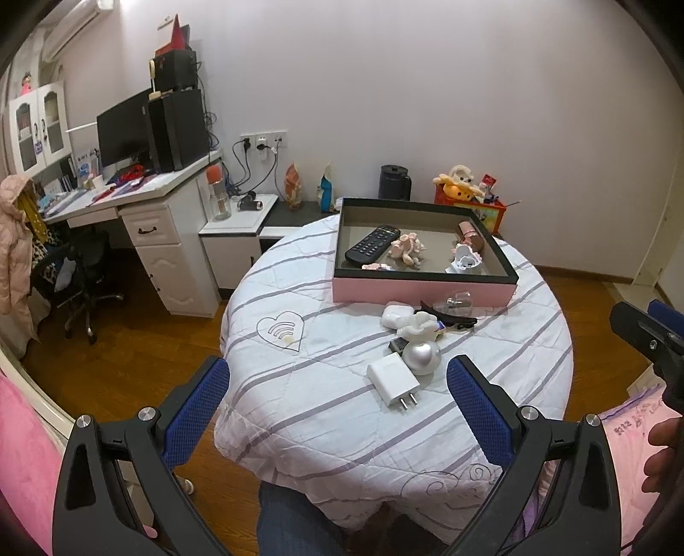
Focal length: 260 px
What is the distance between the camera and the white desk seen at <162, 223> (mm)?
Approximately 879 millimeters
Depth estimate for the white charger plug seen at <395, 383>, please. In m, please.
Approximately 0.257 meters
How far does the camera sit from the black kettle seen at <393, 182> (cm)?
Approximately 111.9 centimeters
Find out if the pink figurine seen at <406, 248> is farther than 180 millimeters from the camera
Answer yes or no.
Yes
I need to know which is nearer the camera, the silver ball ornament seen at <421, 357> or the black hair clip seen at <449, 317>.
The silver ball ornament
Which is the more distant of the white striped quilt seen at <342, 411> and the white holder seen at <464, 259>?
The white holder
